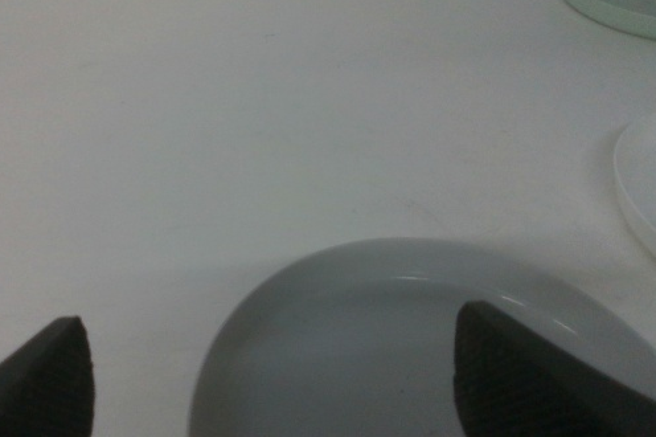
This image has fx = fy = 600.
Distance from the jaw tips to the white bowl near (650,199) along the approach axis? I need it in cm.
roughly 19.5 cm
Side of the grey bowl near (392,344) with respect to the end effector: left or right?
right
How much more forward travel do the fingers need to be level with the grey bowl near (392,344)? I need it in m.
roughly 0.110 m
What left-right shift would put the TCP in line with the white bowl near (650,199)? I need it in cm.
right 20.4 cm
